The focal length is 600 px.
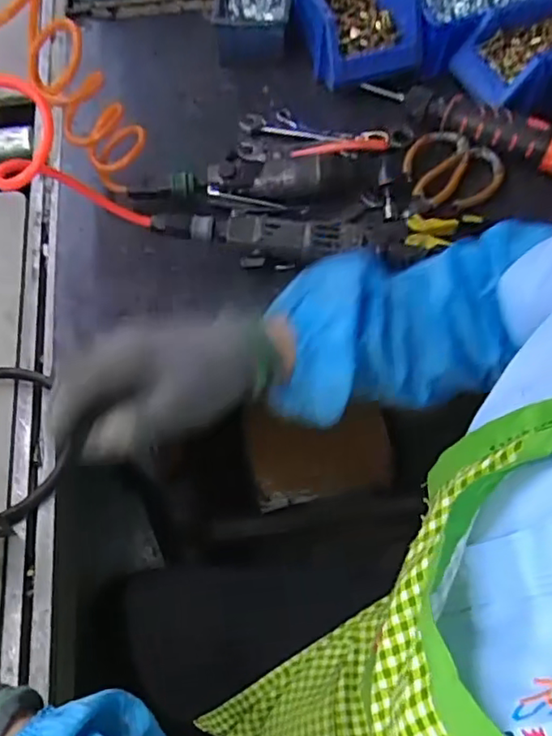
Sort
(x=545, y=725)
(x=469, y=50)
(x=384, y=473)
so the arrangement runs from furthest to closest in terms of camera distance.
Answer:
(x=384, y=473) > (x=469, y=50) > (x=545, y=725)

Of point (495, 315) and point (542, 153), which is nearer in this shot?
point (495, 315)

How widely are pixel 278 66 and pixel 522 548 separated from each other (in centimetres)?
76.8

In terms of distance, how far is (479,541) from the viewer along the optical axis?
0.926ft

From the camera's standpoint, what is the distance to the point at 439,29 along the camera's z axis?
802mm

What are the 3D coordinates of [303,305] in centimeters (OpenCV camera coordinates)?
(1.6, -3.6, 42.4)

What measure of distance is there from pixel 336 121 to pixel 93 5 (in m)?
0.415

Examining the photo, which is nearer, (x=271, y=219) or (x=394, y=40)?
(x=271, y=219)

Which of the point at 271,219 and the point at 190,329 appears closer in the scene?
the point at 190,329

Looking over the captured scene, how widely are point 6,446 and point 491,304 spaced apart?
440mm

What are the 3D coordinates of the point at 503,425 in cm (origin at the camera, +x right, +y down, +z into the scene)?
(11.4, 3.3, 32.0)

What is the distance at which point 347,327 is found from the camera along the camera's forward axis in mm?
400

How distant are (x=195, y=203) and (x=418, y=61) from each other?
320mm

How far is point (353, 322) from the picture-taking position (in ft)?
1.311

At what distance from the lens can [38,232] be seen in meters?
0.693

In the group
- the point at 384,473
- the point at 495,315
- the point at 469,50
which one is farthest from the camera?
the point at 384,473

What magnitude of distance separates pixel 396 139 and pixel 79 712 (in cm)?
68.9

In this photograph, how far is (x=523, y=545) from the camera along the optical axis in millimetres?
259

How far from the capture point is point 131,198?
696mm

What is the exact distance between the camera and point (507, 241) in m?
0.465

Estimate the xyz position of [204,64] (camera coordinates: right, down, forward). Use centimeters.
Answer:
(-10.5, -39.3, 90.2)

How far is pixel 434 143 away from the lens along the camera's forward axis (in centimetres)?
74.7

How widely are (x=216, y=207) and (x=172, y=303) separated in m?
0.125
